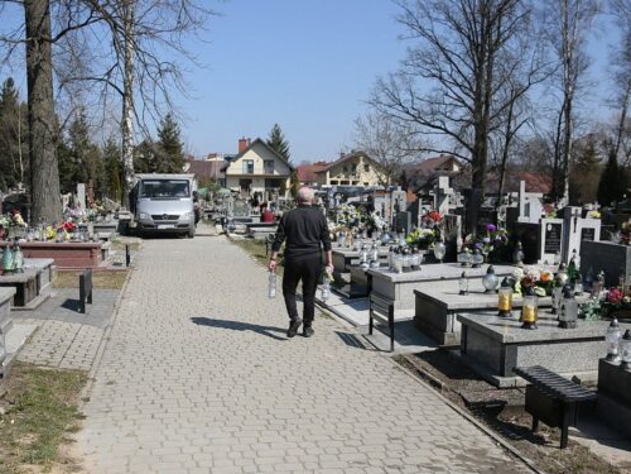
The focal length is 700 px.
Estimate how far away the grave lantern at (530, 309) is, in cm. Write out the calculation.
Opposite edges: (529, 294), (529, 328)
True span ≈ 35.2 cm
Span in pixels = 328 - 294 = 34 px
Depth = focal length × true span / span in pixels = 700 × 35.2 / 34 = 724.7 cm
